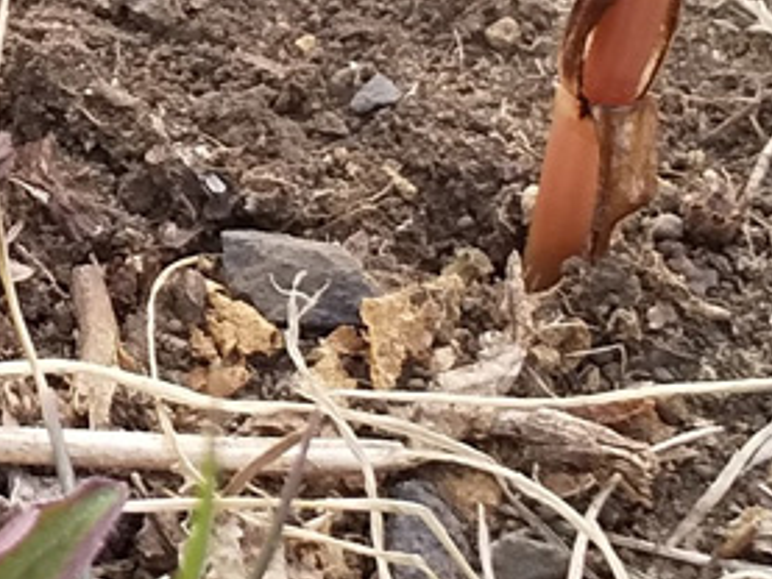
1. the small rock at <296, 276>, width
Give it in m.
0.008 m
2. The small rock at <296, 276>: how long in m?
0.014 m
3. How far is the reddish brown stem at <614, 76> to the small rock at <296, 276> in m?
0.035 m
4. Report the depth value at the small rock at <296, 276>. Give it in m.
0.308 m
